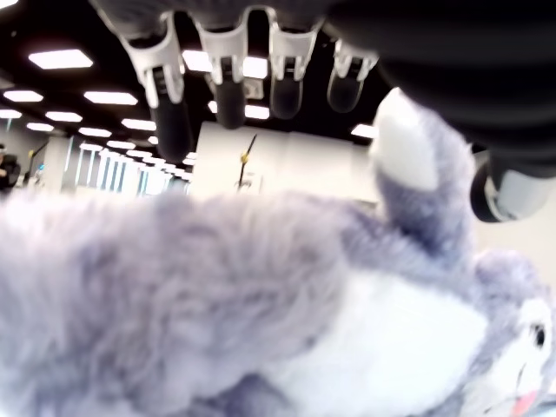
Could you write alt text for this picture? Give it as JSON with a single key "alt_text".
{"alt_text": "A fluffy grey and white plush toy lies beneath black and silver robotic fingers in a room with bright ceiling lights."}
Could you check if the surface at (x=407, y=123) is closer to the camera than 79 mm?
No.
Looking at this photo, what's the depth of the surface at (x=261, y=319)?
81 mm.
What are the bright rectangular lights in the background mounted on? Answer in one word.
Ceiling
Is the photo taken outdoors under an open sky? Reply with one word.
No
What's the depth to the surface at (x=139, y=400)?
59 mm.
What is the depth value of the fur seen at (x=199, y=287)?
73 mm.
